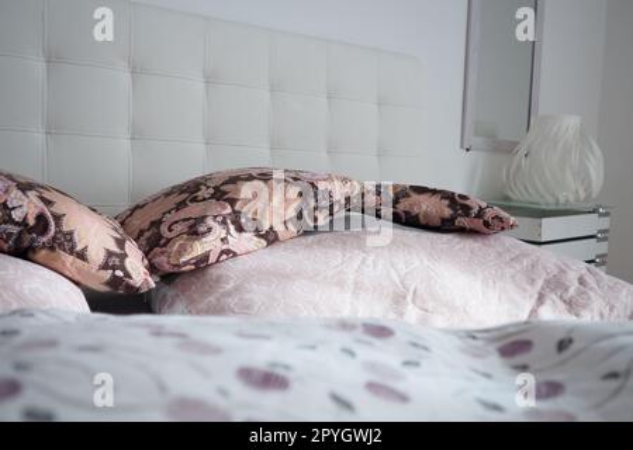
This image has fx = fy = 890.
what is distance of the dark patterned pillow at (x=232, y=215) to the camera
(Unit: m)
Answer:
Around 1.50 m.
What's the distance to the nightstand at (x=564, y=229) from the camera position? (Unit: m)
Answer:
Around 2.17 m.
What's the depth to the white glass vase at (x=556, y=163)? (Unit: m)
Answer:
Around 2.34 m.
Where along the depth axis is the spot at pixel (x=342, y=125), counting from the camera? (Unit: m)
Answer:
Around 2.00 m.
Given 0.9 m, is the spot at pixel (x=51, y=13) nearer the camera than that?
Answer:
No.
